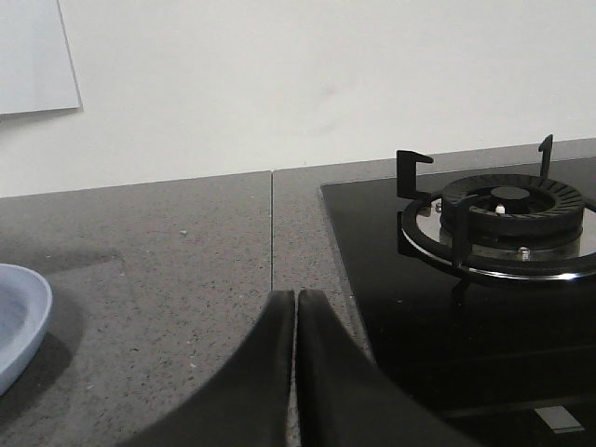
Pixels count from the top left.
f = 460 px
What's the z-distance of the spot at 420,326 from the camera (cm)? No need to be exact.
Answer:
around 30 cm
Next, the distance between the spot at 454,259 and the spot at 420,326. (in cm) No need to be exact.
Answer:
around 8 cm
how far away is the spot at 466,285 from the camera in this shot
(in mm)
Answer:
around 348 mm
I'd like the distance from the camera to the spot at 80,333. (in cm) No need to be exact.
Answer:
around 33 cm
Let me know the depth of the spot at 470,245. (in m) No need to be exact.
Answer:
around 0.38 m
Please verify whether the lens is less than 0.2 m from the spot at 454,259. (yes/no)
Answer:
no
